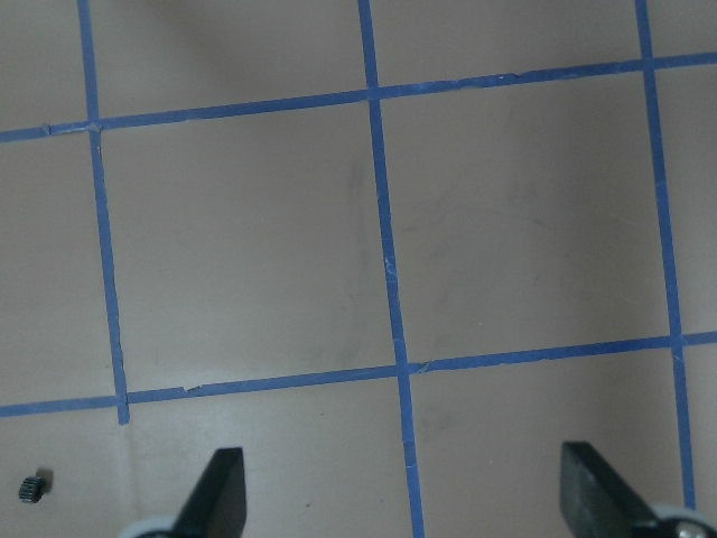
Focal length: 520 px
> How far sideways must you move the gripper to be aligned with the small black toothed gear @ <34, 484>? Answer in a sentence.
Compared with the fingertips, the small black toothed gear @ <34, 484> sits off to the side by 29.6 centimetres left.
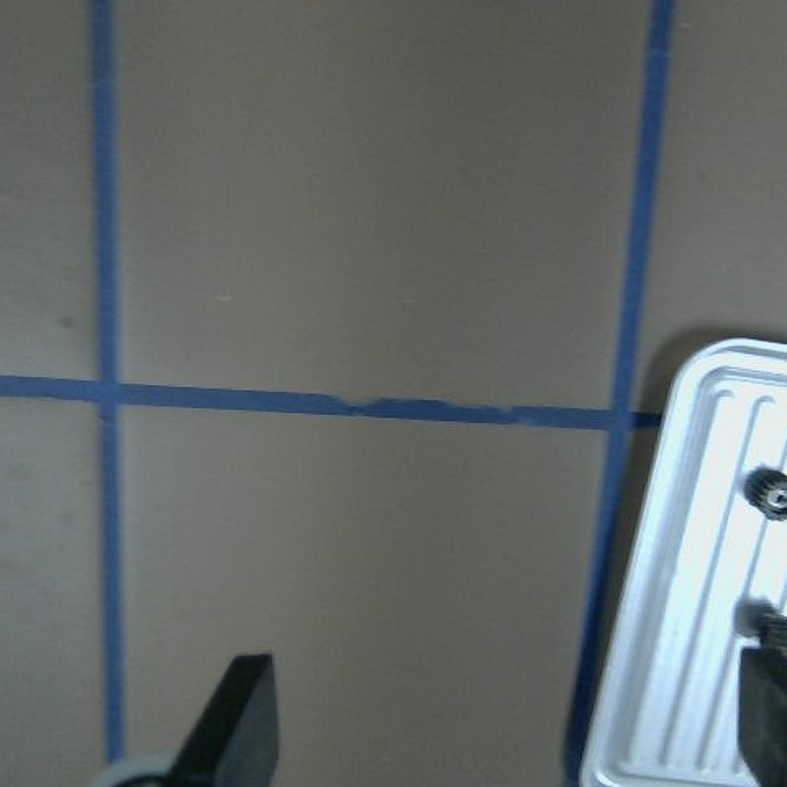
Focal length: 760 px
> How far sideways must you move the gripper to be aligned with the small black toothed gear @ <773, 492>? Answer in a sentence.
Compared with the fingertips, the small black toothed gear @ <773, 492> sits off to the side by 13.9 centimetres right.
